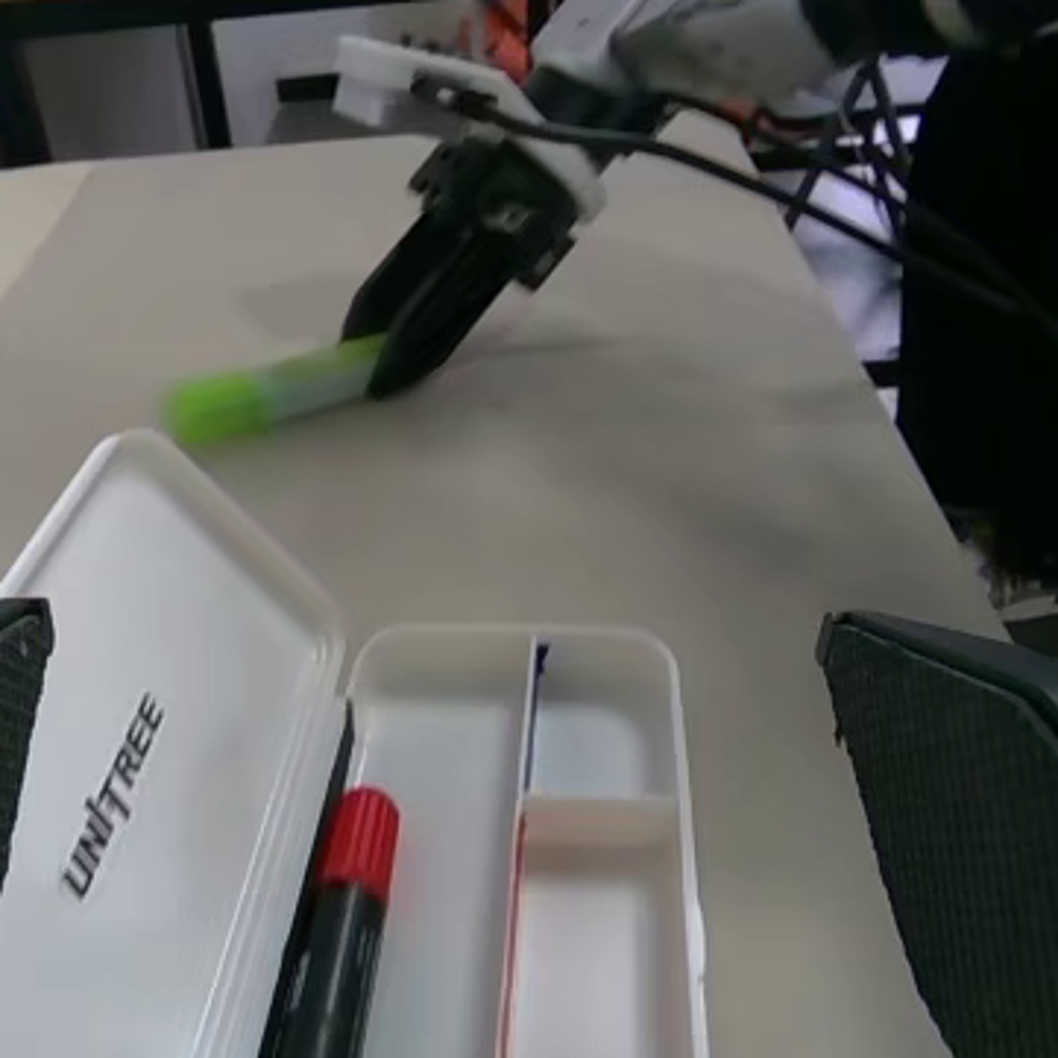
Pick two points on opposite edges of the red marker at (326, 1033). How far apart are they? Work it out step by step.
Physical size ≈ 1.8 cm
Edge pixels: (277, 1023), (363, 1042)
Apparent size = sqrt((363 - 277)^2 + (1042 - 1023)^2) = 88 px
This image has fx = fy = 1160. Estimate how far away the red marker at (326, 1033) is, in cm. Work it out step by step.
Depth = focal length * physical size / apparent size = 1160 * 1.8 / 88 = 23.7 cm
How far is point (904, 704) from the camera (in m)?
0.089
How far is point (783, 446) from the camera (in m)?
0.401
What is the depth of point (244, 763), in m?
0.257
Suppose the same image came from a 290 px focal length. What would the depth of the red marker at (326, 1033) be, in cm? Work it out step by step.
Depth = focal length * physical size / apparent size = 290 * 1.8 / 88 = 5.9 cm
